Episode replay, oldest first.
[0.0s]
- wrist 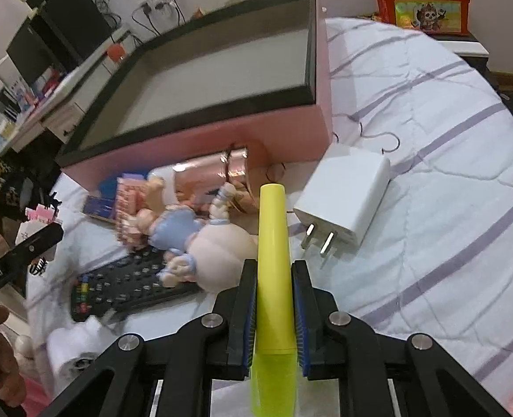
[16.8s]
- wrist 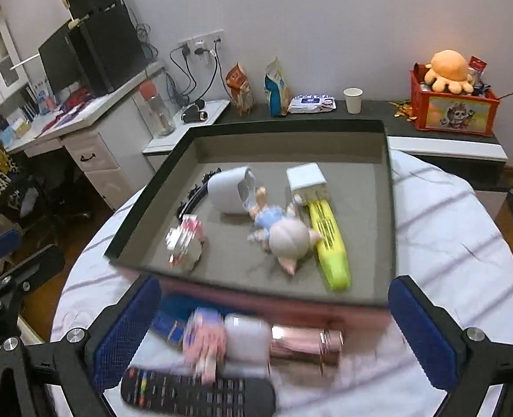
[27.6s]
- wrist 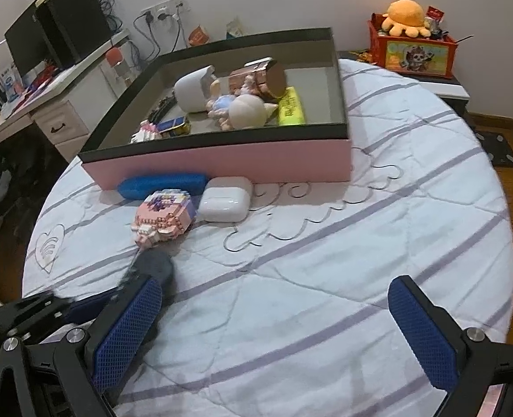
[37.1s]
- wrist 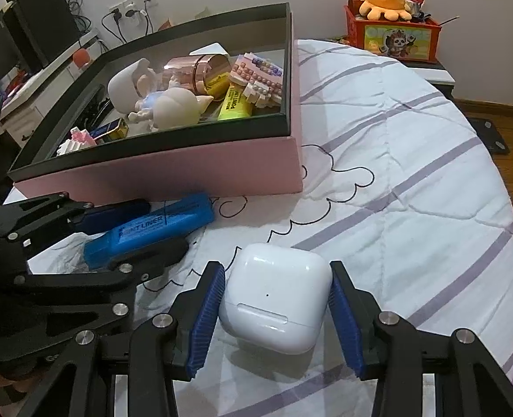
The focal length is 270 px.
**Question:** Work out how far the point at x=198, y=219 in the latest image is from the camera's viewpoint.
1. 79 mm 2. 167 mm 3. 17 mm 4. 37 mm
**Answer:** 2. 167 mm

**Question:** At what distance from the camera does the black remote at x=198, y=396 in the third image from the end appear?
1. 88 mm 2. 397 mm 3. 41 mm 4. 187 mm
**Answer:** 4. 187 mm

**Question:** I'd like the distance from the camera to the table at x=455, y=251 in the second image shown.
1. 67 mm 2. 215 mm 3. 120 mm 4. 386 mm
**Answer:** 2. 215 mm

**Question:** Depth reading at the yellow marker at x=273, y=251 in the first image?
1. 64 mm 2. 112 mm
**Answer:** 2. 112 mm

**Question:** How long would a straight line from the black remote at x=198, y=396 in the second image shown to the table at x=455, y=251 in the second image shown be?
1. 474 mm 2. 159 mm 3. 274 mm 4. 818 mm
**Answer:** 3. 274 mm

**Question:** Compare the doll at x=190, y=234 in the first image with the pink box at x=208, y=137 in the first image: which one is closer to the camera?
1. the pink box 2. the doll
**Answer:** 2. the doll

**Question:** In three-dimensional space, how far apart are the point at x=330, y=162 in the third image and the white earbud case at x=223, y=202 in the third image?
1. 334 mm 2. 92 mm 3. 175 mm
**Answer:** 2. 92 mm

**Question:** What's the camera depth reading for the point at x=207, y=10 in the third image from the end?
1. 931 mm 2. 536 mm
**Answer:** 1. 931 mm

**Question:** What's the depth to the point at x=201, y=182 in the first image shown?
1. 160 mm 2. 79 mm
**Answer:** 1. 160 mm

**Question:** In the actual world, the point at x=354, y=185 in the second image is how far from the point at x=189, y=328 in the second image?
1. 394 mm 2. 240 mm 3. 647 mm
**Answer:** 2. 240 mm

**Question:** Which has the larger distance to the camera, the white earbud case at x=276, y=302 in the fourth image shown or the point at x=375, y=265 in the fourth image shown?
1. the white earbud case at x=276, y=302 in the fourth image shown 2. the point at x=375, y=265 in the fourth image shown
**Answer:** 2. the point at x=375, y=265 in the fourth image shown

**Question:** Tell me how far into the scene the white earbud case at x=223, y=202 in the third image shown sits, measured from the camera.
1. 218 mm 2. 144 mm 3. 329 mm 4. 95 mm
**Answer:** 1. 218 mm

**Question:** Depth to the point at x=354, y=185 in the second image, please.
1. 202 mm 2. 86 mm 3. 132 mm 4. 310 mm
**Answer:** 4. 310 mm

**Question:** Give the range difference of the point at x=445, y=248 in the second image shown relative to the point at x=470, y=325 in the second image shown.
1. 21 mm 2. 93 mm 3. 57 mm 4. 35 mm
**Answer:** 3. 57 mm

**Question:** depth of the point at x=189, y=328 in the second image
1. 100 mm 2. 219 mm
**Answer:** 2. 219 mm

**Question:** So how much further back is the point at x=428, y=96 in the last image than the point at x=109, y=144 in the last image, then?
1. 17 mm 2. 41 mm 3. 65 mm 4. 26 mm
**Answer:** 2. 41 mm

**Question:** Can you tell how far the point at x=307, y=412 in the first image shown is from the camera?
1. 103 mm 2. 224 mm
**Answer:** 1. 103 mm

